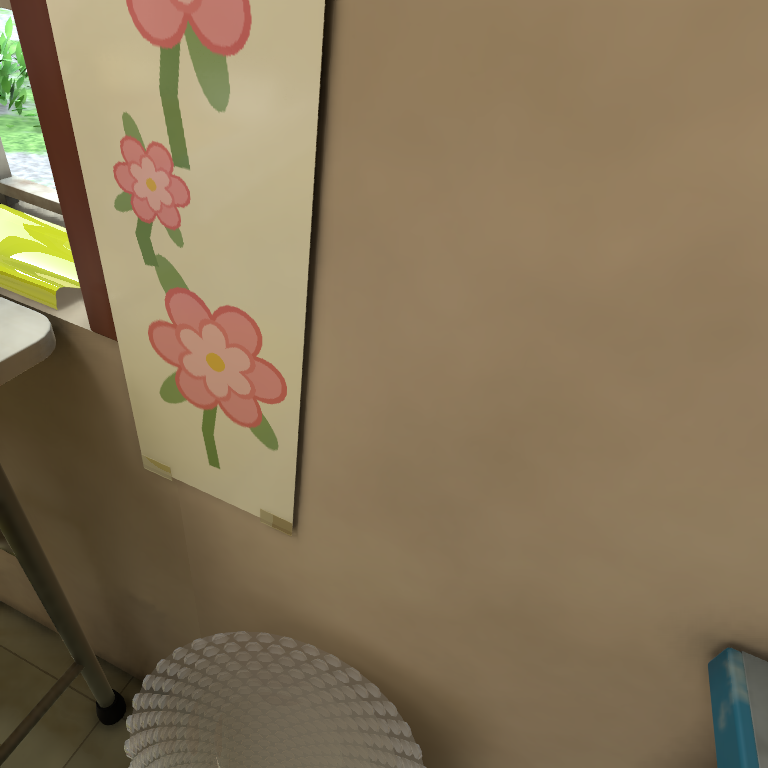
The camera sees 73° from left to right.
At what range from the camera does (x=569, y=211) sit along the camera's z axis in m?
0.22

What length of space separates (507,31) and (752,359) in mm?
168

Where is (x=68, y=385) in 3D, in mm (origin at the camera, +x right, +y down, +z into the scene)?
(-271, 1, 448)

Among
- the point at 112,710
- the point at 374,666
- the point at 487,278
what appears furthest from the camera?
the point at 112,710

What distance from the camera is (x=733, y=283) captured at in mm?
211

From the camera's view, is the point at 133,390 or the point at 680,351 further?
the point at 133,390

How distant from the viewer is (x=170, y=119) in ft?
0.86

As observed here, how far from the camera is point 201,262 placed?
307mm

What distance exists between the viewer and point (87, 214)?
32.4 centimetres

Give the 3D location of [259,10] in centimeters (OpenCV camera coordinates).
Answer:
(-5.2, -15.7, 21.9)

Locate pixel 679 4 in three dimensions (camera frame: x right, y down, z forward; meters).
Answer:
(0.098, -0.125, 0.172)

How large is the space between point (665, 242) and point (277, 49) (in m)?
0.18

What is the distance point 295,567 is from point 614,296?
36.3 cm

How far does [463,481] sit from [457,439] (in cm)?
3.4

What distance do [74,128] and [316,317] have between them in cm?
16.8

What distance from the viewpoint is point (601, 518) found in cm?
30.4

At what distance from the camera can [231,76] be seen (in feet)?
0.78

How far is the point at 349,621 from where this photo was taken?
1.598ft

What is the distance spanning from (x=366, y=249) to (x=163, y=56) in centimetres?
13.0

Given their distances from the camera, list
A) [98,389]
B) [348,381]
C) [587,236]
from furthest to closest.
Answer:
[98,389] > [348,381] > [587,236]

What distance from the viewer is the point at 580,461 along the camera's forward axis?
11.32 inches

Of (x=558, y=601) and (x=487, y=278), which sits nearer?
(x=487, y=278)

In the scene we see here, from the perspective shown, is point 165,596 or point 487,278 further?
point 165,596
